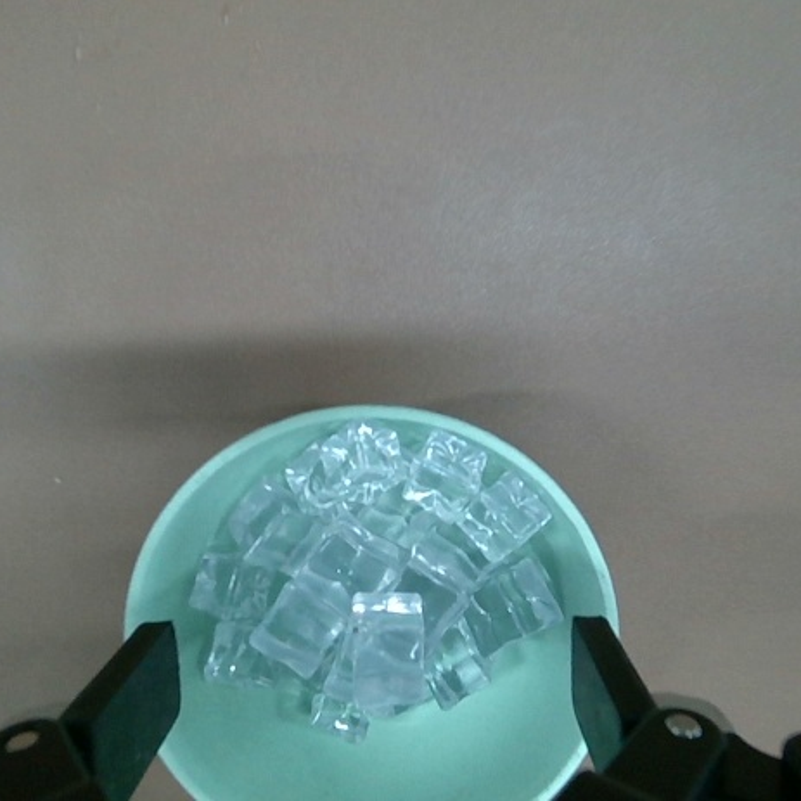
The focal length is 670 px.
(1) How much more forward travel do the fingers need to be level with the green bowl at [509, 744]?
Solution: 3.3 cm from the fingertips.
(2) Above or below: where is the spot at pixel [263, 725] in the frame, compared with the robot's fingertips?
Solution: In the frame, the spot at pixel [263, 725] is below the robot's fingertips.
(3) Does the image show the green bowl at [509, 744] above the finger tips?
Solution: No.
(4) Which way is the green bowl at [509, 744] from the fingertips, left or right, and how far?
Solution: Close to 3.9 cm right.
